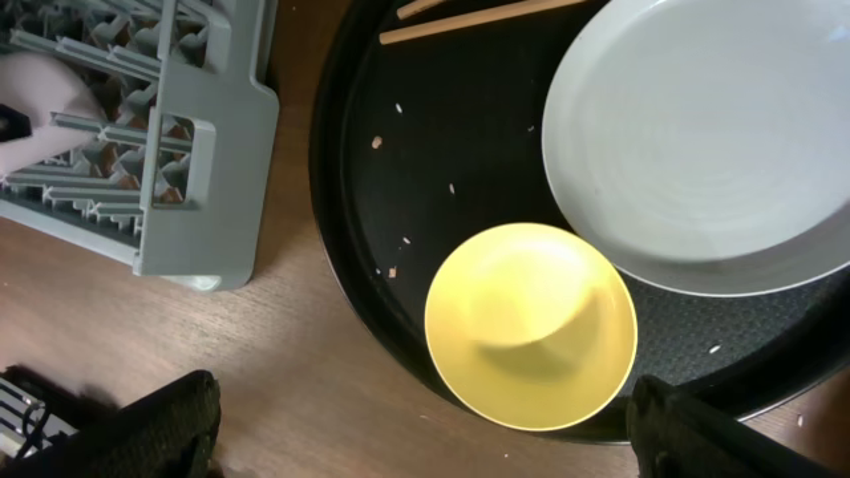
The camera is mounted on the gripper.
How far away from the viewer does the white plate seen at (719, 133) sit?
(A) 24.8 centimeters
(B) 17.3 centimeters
(A)
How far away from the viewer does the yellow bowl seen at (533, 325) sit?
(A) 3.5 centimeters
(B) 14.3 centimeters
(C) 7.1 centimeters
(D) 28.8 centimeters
(D)
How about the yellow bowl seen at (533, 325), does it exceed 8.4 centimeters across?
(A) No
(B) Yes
(B)
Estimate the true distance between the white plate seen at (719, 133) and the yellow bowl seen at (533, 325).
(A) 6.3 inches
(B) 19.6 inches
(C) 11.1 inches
(A)
